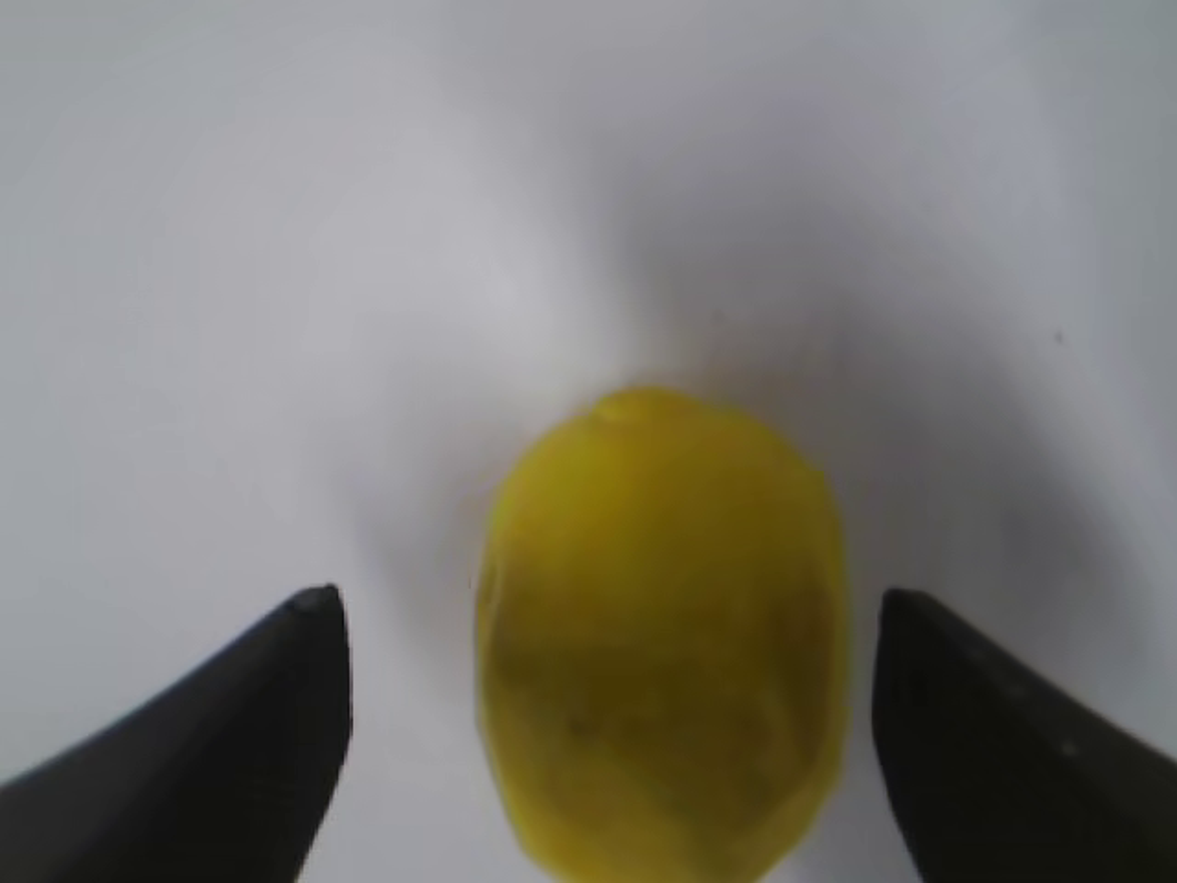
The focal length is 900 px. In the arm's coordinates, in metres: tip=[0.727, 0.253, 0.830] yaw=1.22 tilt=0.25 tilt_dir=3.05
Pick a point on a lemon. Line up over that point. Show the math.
Lemon: at (659, 635)
Spot straight below the gripper: (610, 660)
Gap right in the image ≈ 0.007 m
Gap up in the image ≈ 0.008 m
Image right, in the arm's axes = (cos(yaw), sin(yaw)) = (cos(1.22), sin(1.22)) = (0.344, 0.939)
Image up, in the arm's axes = (-sin(yaw), cos(yaw)) = (-0.939, 0.344)
Move = gap right * image right + gap up * image up = 0.007 * (0.344, 0.939) + 0.008 * (-0.939, 0.344) = (-0.005, 0.009) m
New position = tip + move = (0.727, 0.253) + (-0.005, 0.009) = (0.722, 0.262) m
Distance to move = sqrt((-0.005)^2 + 0.009^2) = 0.010 m
Already lined up (within 0.02 m)? 0.010 < 0.02, so yes
